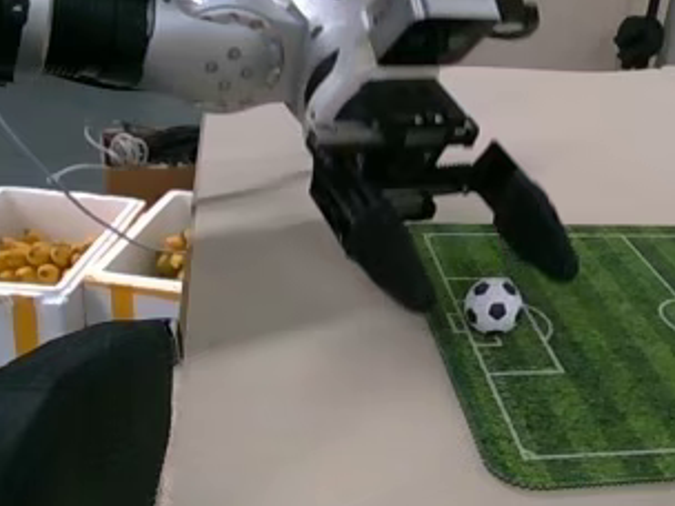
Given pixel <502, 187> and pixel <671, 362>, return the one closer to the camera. pixel <671, 362>
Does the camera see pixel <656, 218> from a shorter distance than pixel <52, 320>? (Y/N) Y
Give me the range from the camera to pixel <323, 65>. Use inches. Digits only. 16
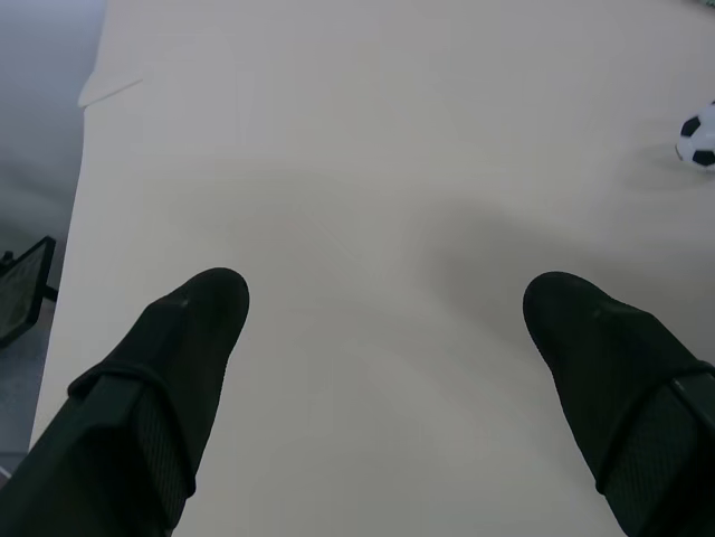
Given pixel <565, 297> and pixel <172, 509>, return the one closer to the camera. pixel <172, 509>
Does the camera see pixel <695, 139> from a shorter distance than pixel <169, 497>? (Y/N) N
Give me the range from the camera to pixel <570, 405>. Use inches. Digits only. 3
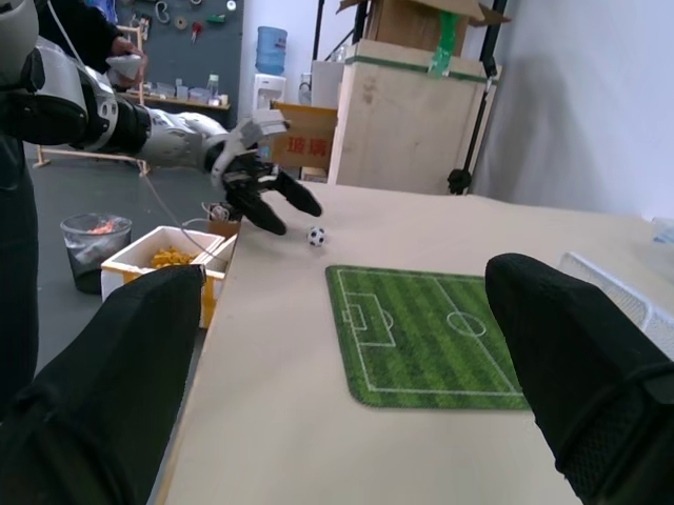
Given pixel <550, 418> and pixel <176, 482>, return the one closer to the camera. pixel <550, 418>
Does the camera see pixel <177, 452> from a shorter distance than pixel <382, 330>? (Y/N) Y
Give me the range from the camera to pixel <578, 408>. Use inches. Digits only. 3
